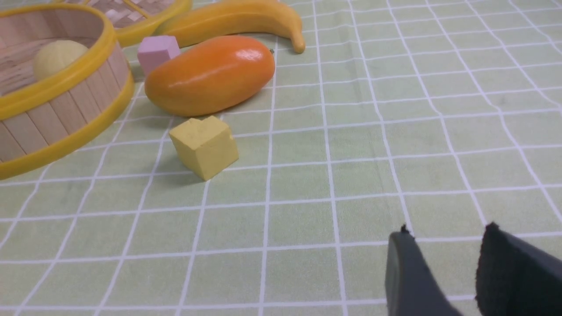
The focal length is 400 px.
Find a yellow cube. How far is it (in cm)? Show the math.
Location: (203, 141)
Opposite edges: (190, 118), (220, 171)
Size in the image = √((220 − 190)² + (171 − 118)²) = 61 px
Real size ≈ 4.9 cm
Distance from the camera = focal length × real size / size in the image = 400 × 4.9 / 61 = 32.1 cm
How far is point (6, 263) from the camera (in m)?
0.28
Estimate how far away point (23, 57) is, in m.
0.46
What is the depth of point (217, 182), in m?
0.32
